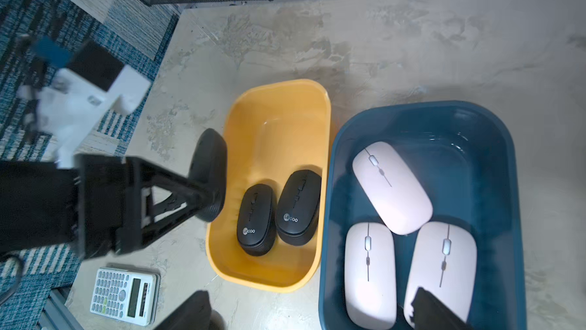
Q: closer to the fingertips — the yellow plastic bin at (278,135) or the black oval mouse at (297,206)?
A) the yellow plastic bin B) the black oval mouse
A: B) the black oval mouse
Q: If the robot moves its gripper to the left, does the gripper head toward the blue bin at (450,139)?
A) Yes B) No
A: B) No
